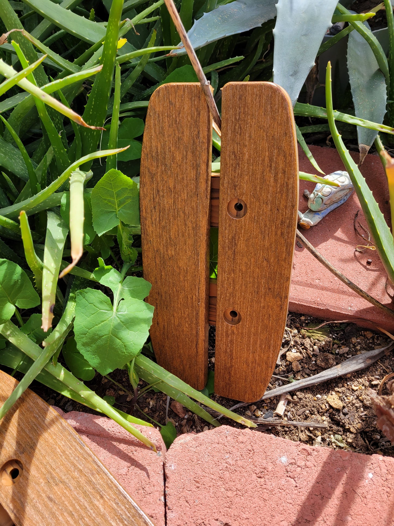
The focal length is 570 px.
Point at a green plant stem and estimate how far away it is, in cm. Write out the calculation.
Position in the image: (186, 389)
Opposite edges: (136, 359), (255, 426)
Span in pixels = sqrt((255 - 136)^2 + (426 - 359)^2) = 137 px
Actual span ≈ 13.6 cm
Depth = focal length * actual span / span in pixels = 570 * 13.6 / 137 = 56.6 cm
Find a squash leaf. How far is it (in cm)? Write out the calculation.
Position in the image: (113, 321)
Opposite edges: (100, 373), (119, 273)
Span in pixels = sqrt((119 - 100)^2 + (373 - 273)^2) = 102 px
Actual span ≈ 9.3 cm
Depth = focal length * actual span / span in pixels = 570 * 9.3 / 102 = 52.0 cm
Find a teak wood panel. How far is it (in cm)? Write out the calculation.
Position in the image: (254, 234)
Opposite edges: (246, 400), (262, 82)
Span in pixels = sqrt((262 - 246)^2 + (400 - 82)^2) = 318 px
Actual span ≈ 28.3 cm
Depth = focal length * actual span / span in pixels = 570 * 28.3 / 318 = 50.7 cm
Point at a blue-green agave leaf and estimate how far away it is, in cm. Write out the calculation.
Position in the image: (365, 88)
Opposite edges: (362, 162), (365, 23)
Span in pixels = sqrt((365 - 362)^2 + (162 - 23)^2) = 139 px
Actual span ≈ 17.2 cm
Depth = focal length * actual span / span in pixels = 570 * 17.2 / 139 = 70.5 cm
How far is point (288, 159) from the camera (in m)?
0.476
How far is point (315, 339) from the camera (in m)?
0.669
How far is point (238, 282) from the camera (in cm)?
54.2
